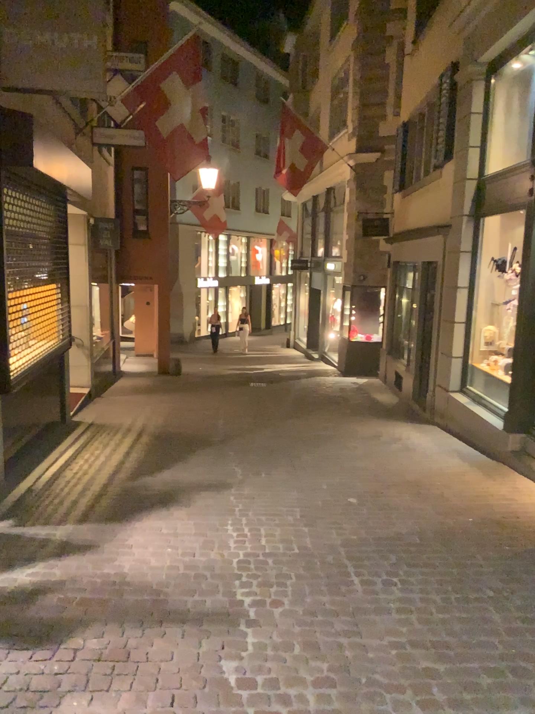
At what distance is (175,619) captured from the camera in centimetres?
296

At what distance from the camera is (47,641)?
273 cm

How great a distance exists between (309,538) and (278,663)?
1468 mm

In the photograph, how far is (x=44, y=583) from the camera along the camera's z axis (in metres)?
3.29

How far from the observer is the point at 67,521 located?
4223mm

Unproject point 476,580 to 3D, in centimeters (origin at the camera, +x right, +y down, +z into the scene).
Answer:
(124, 136, 350)

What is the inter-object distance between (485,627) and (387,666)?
66 centimetres

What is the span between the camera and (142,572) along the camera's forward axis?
3465 mm

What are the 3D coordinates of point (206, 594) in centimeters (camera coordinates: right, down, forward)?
(-33, 134, 324)

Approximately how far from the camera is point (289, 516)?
14.8 ft

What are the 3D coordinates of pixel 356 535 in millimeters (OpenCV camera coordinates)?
(633, 1306, 4160)

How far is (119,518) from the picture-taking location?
14.1 ft

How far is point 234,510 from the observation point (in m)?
4.57

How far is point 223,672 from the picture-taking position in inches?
101
